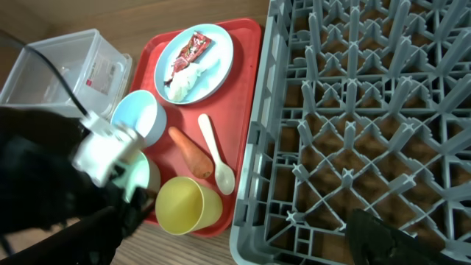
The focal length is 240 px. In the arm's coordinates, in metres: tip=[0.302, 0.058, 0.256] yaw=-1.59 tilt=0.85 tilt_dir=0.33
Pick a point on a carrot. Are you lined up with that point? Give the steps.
Carrot: at (190, 150)
Going straight down, the gripper lands at: (303, 221)
Error right in the picture ≈ -0.177 m
Error up in the picture ≈ 0.113 m
Picture right, in the arm's axes = (cos(yaw), sin(yaw)) = (cos(-1.59), sin(-1.59)) = (-0.019, -1.000)
Picture up, in the arm's axes = (-sin(yaw), cos(yaw)) = (1.000, -0.019)
Move = error right × picture right + error up × picture up = -0.177 × (-0.019, -1.000) + 0.113 × (1.000, -0.019) = (0.116, 0.175) m
Target = tip + move = (0.302, 0.058) + (0.116, 0.175) = (0.418, 0.233) m
Length of the move = √(0.116² + 0.175²) = 0.210 m
Lined up (within 0.02 m)? 0.210 ≥ 0.02, so no
